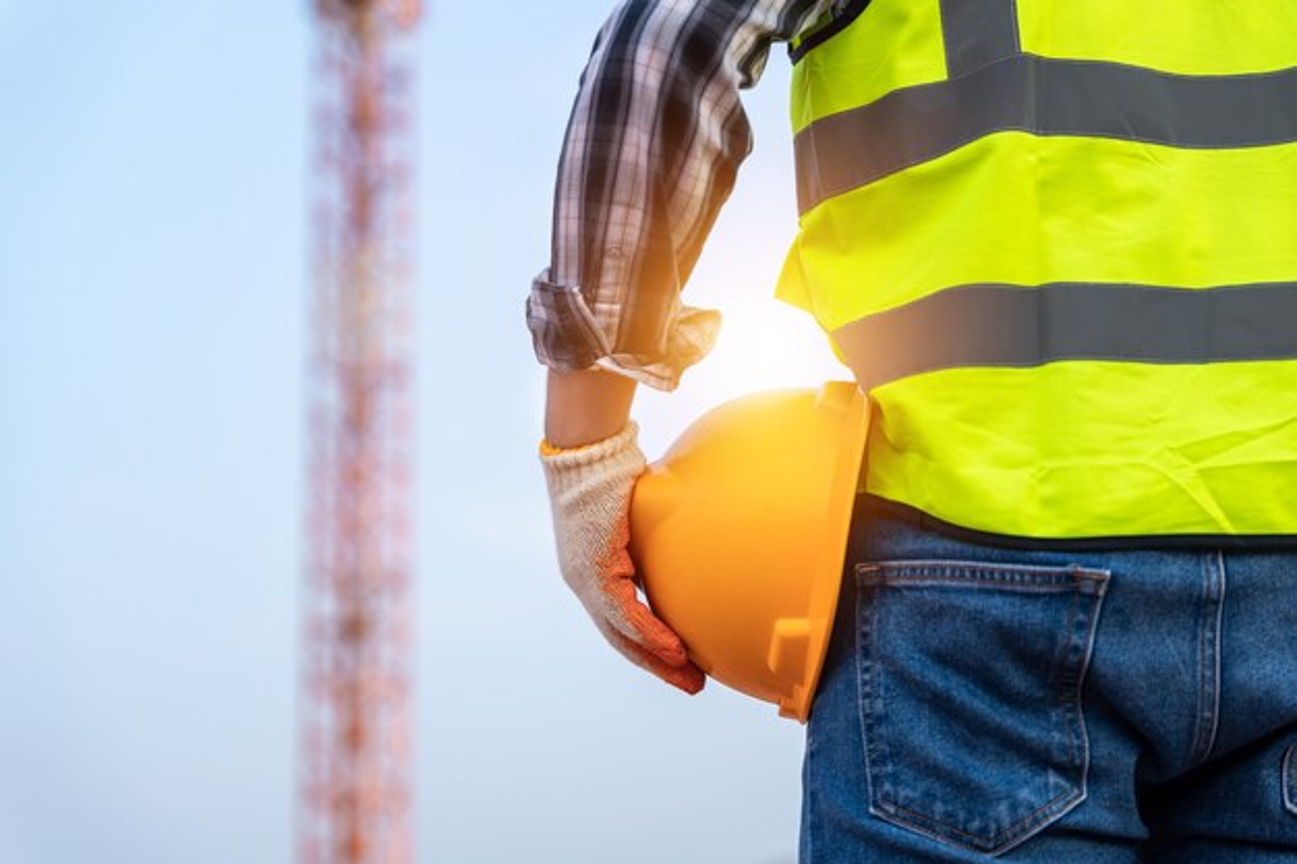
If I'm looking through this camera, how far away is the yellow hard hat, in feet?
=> 4.5
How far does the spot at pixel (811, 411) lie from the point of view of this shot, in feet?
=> 4.5
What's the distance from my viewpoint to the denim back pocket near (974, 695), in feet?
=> 4.2
